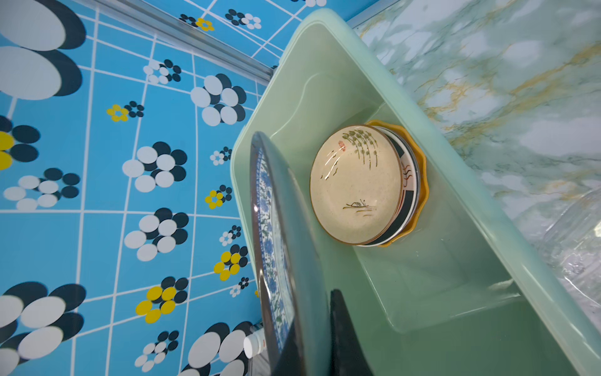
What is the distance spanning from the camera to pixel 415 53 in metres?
0.336

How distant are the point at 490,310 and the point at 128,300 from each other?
0.628m

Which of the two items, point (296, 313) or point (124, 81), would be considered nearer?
point (296, 313)

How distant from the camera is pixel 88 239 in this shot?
39.3 cm

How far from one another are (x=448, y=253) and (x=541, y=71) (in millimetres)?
225

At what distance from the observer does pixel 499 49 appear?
0.265m

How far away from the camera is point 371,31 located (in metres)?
0.395

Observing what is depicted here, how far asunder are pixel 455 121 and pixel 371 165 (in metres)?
0.124

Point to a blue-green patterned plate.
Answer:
(276,227)

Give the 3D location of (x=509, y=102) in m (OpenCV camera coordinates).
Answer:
(0.240, -0.092, 0.255)

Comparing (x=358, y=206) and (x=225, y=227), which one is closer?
(x=358, y=206)

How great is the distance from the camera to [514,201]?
246mm

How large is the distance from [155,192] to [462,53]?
24.34 inches

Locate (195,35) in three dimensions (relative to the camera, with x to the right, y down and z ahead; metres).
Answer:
(-0.278, -0.328, 0.497)

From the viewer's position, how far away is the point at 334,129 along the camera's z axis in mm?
375

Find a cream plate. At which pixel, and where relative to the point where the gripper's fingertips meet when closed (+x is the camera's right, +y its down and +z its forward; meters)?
(354, 185), offset (0.068, -0.048, 0.245)

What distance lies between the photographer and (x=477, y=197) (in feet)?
0.376

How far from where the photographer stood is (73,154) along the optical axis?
0.380m

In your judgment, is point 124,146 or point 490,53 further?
point 124,146
